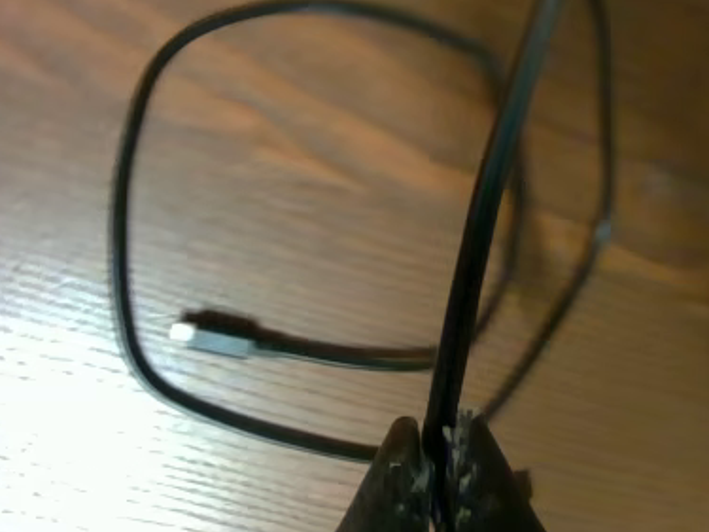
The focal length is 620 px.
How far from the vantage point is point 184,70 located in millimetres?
209

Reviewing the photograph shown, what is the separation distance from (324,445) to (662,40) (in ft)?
0.67

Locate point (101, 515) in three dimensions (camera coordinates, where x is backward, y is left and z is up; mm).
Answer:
(-236, 91, -91)

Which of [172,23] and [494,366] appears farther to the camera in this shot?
[494,366]

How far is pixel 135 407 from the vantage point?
0.753 ft

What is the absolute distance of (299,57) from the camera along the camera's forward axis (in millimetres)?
211

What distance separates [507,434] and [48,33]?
8.58 inches

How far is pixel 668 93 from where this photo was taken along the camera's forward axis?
0.23 metres

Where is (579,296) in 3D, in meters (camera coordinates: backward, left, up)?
(-0.239, -0.091, -0.012)

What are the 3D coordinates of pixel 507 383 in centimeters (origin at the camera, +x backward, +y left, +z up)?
(-24.3, -6.2, -4.7)

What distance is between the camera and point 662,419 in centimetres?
25.4

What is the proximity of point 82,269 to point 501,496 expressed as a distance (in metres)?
0.19

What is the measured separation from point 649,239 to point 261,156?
0.509 ft

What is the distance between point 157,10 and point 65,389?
0.13m

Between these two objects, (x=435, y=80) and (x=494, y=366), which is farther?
(x=494, y=366)

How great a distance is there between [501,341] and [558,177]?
68 millimetres

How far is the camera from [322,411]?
0.24m

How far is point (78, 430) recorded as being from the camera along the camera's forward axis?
0.23 m

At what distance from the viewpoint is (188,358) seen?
22.8 centimetres

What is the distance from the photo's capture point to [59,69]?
205 mm

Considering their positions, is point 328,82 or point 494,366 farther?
point 494,366
